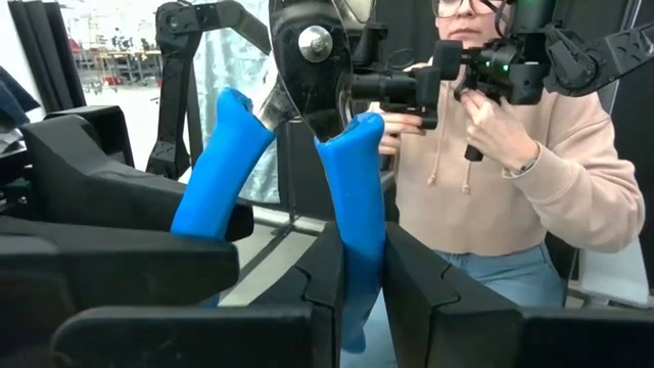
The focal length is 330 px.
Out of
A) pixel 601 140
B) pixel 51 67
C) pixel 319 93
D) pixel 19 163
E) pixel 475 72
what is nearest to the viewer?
pixel 319 93

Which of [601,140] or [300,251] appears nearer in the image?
[601,140]

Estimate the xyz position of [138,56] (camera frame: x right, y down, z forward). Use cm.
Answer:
(-205.9, -140.0, 353.2)

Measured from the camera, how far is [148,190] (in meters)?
0.112

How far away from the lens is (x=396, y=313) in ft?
0.268

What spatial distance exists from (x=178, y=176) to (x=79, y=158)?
0.558 metres

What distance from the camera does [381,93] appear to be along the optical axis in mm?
545

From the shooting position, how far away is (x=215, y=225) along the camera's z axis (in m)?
0.091

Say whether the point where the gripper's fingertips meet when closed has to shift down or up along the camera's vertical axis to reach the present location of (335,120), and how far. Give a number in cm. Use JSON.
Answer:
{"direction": "up", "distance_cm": 3.6}

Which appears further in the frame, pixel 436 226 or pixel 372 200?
pixel 436 226

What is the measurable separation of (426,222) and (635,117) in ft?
3.637

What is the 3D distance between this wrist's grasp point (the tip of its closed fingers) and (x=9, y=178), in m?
0.127

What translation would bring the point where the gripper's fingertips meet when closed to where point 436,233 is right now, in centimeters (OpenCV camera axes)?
(26.3, 10.1, 72.8)

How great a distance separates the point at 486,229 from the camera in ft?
2.574

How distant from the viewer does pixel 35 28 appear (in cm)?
275.3

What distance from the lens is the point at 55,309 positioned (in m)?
0.081

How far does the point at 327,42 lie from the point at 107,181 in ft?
0.293

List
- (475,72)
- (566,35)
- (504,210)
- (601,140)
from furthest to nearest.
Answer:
(504,210) → (601,140) → (475,72) → (566,35)

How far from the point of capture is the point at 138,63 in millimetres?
3567

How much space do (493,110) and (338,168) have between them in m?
0.527

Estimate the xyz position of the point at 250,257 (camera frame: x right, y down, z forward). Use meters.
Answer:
(-0.516, 0.465, 2.177)

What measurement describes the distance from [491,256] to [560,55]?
52.6 cm

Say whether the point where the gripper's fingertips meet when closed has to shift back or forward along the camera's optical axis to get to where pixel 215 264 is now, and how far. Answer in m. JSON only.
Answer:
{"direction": "back", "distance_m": 0.020}

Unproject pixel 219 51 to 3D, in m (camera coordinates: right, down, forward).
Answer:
(-0.738, -0.904, 2.205)

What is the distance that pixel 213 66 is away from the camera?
2250 mm

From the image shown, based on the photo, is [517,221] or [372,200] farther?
[517,221]
